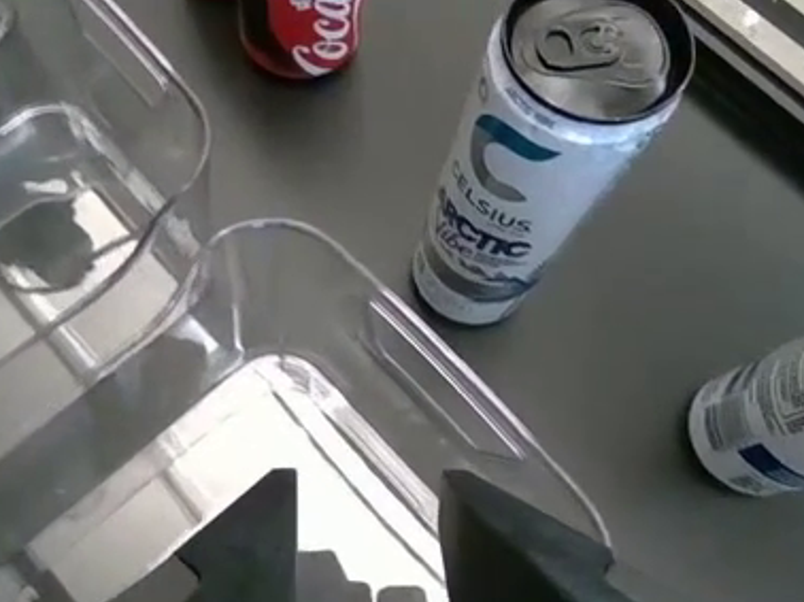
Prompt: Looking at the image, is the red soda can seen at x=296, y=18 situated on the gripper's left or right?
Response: Left

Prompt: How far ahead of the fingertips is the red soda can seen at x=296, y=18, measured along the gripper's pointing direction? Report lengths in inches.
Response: ~10.4 in

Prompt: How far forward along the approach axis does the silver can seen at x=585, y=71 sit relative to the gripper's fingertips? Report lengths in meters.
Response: ~0.110 m

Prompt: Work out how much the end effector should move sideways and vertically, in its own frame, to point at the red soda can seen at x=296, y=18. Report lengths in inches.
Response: Left by 0.7 in, up by 4.0 in

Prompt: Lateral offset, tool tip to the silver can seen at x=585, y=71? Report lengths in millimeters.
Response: Right by 67 mm

